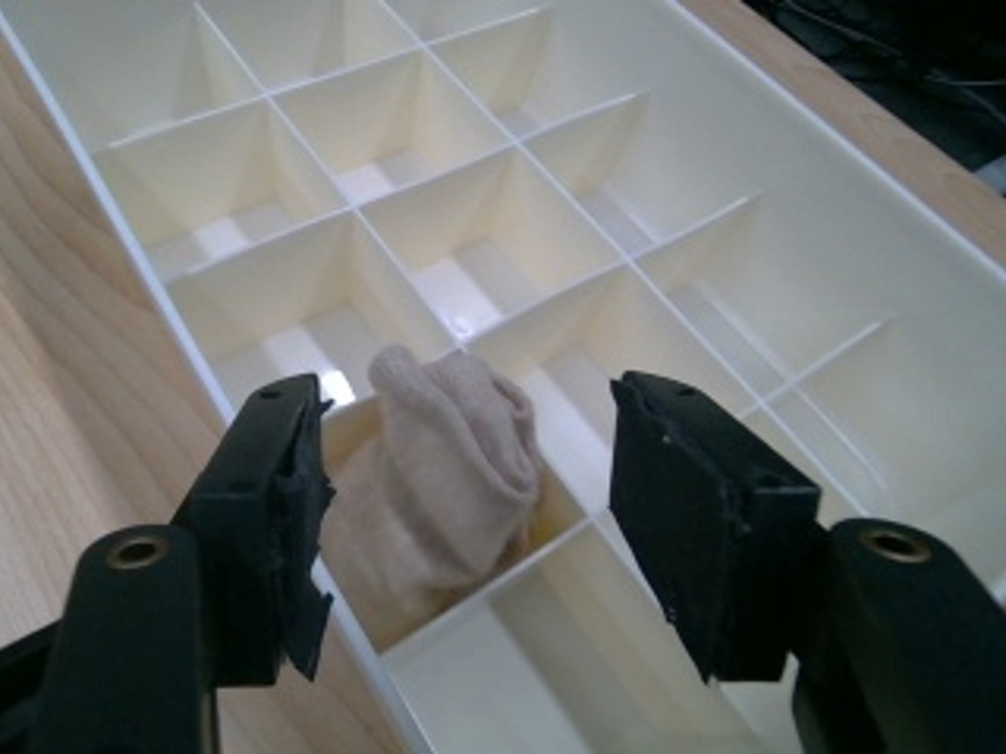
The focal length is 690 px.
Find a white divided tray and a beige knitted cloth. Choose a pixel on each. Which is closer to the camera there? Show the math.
White divided tray: at (510, 180), depth ≈ 24.0 cm
Beige knitted cloth: at (438, 482), depth ≈ 15.5 cm
Comparison: 15.5 < 24.0
Answer: beige knitted cloth
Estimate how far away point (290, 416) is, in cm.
8.8
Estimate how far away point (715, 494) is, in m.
0.072
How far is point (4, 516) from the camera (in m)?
0.201
